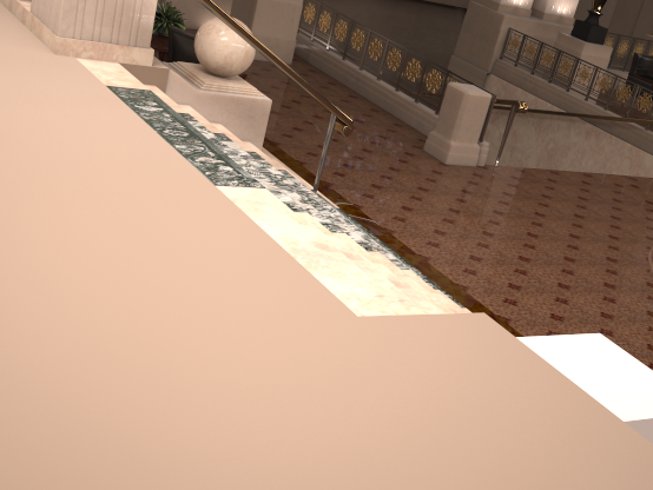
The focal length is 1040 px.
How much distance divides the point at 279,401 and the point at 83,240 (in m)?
1.44

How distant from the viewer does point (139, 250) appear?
4812mm

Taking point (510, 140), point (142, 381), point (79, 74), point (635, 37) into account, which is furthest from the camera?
point (635, 37)

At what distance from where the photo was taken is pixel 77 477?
310 centimetres

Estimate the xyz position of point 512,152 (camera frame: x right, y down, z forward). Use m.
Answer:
(3.09, -1.52, 17.38)

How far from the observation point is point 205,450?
340cm

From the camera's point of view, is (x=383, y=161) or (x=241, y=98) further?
(x=383, y=161)

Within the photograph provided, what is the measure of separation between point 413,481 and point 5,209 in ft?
8.00

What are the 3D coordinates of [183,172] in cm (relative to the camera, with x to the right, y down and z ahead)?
(-81, -40, 599)

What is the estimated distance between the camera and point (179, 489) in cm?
316

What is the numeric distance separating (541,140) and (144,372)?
545 inches

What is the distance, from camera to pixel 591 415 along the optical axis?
14.2ft

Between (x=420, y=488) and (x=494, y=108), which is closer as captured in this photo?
(x=420, y=488)

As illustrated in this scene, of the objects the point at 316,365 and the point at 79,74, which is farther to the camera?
the point at 79,74

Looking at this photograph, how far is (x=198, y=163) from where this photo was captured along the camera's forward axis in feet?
20.4

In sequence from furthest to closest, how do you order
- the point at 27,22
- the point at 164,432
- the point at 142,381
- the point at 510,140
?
the point at 510,140 → the point at 27,22 → the point at 142,381 → the point at 164,432

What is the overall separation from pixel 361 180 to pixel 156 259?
5.56m

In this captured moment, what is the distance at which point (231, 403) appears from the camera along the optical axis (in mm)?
3722

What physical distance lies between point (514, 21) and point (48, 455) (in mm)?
15733

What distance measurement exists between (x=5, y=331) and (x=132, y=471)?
3.06 ft

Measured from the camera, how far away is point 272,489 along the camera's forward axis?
129 inches

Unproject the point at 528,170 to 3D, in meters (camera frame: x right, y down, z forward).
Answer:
(2.37, -0.87, 12.25)

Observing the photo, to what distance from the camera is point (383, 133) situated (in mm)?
12127
